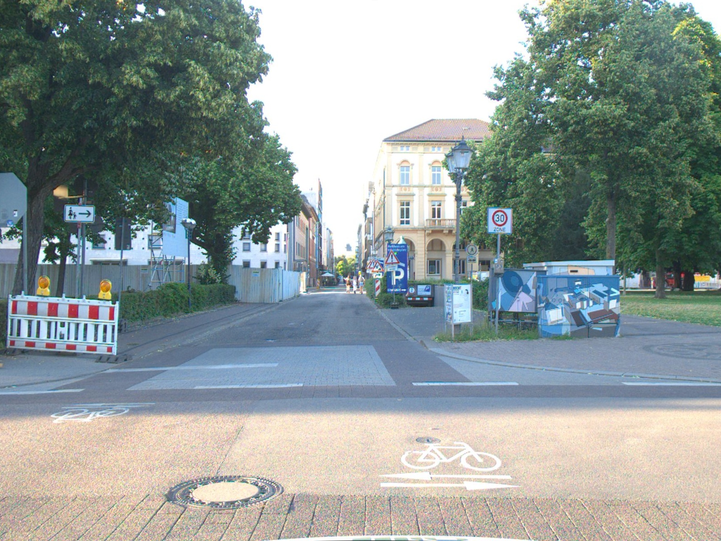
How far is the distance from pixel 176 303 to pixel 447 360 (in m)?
17.4

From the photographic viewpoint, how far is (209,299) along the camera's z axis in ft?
116

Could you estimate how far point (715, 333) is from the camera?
17.1m

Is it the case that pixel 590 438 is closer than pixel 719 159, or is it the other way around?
pixel 590 438

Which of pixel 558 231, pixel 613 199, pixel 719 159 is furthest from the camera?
pixel 558 231

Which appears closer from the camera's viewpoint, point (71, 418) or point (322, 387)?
point (71, 418)

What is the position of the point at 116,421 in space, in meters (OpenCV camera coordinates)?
(-2.49, 1.47, 7.45)

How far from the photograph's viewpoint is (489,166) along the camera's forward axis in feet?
166

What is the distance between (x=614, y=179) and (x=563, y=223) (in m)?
26.3

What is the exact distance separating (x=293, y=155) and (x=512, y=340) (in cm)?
2956

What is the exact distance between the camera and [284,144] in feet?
135

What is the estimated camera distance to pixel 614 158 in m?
27.3

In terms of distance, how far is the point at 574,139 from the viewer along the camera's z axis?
2728 cm

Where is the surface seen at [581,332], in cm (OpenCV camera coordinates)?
(516, 139, 1692)

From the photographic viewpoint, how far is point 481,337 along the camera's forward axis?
1687cm

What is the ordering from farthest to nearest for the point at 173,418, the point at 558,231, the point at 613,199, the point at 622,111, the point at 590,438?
the point at 558,231 > the point at 613,199 > the point at 622,111 > the point at 173,418 > the point at 590,438

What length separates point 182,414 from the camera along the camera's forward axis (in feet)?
25.6

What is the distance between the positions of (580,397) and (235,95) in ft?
32.3

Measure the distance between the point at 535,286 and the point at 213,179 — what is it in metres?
23.5

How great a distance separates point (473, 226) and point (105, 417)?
4608cm

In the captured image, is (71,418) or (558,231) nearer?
(71,418)

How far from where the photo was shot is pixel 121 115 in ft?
50.1

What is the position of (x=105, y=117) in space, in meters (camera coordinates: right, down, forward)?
(-5.45, -3.11, 15.61)
